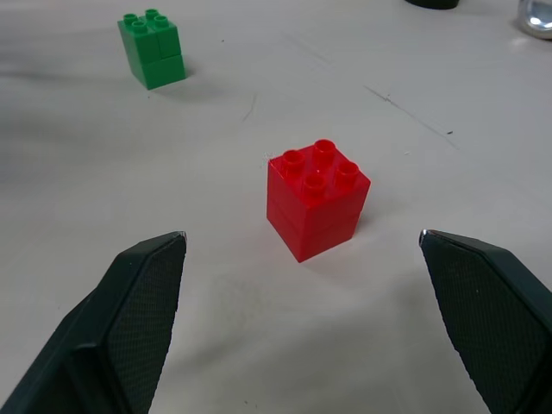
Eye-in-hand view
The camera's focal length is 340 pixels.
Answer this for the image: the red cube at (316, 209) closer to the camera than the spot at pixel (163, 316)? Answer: No.
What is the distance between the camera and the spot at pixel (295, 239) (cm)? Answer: 13.9 cm.
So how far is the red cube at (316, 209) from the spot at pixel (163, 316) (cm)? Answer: 6.5 cm.
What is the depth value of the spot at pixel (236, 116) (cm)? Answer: 21.9 cm.
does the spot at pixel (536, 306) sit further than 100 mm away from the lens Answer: No.
